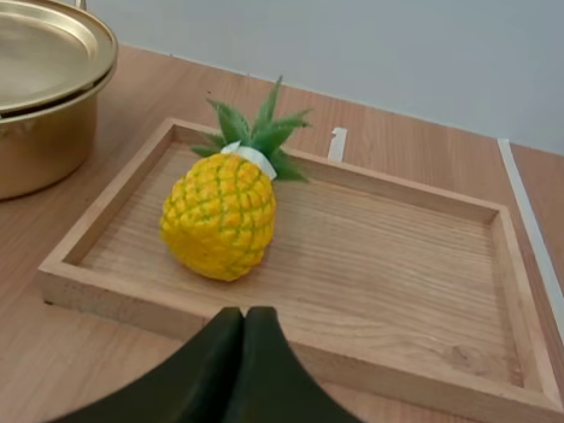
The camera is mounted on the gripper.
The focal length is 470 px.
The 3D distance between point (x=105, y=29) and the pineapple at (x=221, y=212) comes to 17.7 centimetres.
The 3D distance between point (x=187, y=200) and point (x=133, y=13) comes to 32.4 centimetres.
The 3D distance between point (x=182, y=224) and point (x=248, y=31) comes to 29.4 centimetres.
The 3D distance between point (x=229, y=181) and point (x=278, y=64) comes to 27.1 centimetres.
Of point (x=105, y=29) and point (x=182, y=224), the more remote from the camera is point (x=105, y=29).
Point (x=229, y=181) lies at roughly 23.9 centimetres from the camera.
